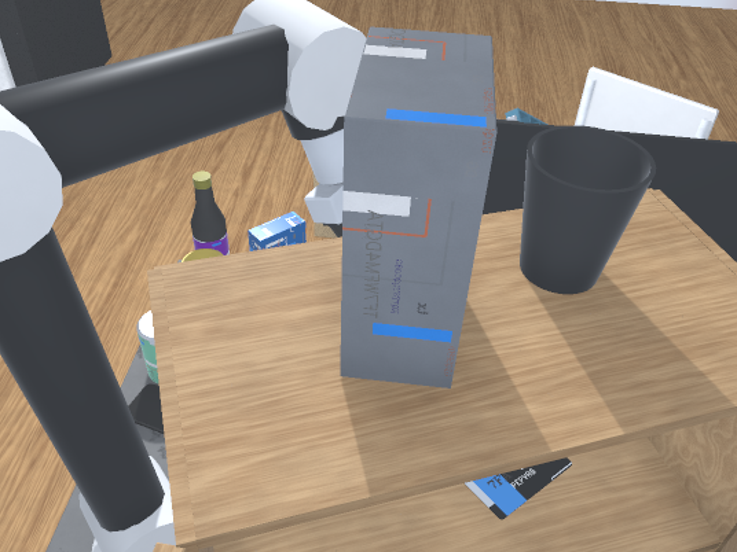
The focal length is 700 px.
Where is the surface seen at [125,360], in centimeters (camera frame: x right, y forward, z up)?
(-83.4, 240.1, -29.0)

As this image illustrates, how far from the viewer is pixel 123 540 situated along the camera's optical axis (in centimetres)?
78.0

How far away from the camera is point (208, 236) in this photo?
120.8cm

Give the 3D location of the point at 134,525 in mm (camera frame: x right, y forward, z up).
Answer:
(-264, 785, -281)

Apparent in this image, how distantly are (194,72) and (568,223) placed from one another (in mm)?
342

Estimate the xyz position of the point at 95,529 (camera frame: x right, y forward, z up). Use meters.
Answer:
(-0.319, 0.813, -0.296)

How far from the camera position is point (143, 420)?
1.057 metres

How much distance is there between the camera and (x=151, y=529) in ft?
2.567

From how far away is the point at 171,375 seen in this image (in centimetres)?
39.2

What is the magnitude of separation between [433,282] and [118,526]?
604 mm

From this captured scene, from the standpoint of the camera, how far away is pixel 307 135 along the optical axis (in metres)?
0.722

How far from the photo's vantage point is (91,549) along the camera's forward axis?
2.984ft

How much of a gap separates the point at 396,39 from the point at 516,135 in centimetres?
52.2

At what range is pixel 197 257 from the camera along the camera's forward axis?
1.227 meters

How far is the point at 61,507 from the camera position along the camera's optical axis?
6.494 feet
